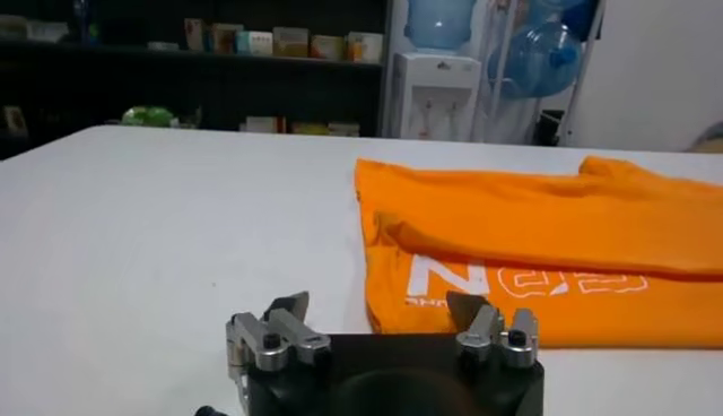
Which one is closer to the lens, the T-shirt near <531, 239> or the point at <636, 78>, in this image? Pretty sure it's the T-shirt near <531, 239>.
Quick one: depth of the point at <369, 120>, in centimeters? I'd estimate 183.3 cm.
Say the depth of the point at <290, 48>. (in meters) The point at <290, 48> sits about 1.594 m away.
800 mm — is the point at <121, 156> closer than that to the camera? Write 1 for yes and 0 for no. 1
